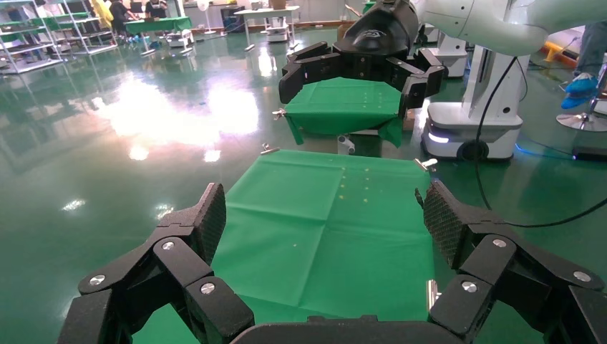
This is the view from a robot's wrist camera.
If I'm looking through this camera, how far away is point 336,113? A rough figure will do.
It's 1564 mm away.

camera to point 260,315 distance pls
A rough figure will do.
Maybe 626 mm.

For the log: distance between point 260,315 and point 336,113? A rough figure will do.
It comes to 1138 mm.

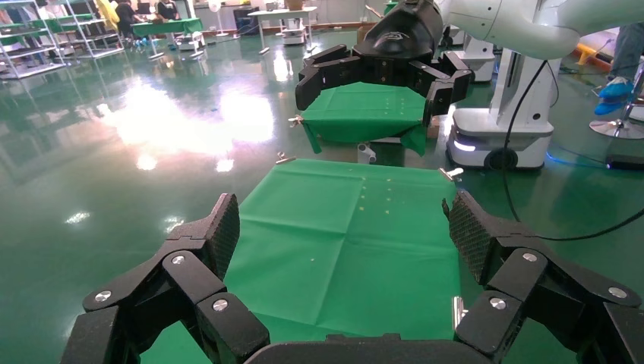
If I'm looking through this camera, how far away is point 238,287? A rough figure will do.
It's 722 mm away.

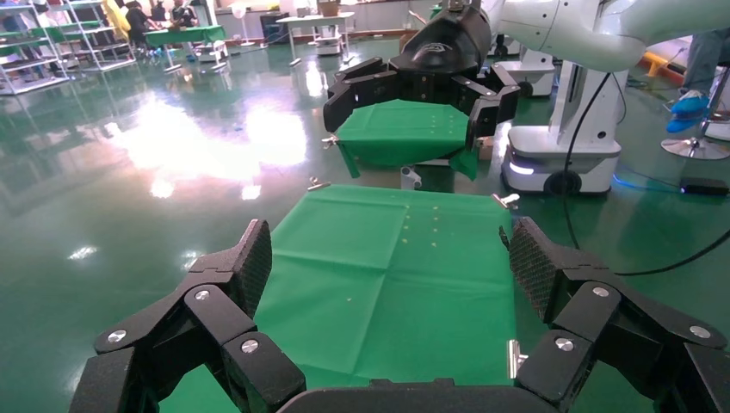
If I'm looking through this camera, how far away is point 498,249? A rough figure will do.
It's 905 mm away.

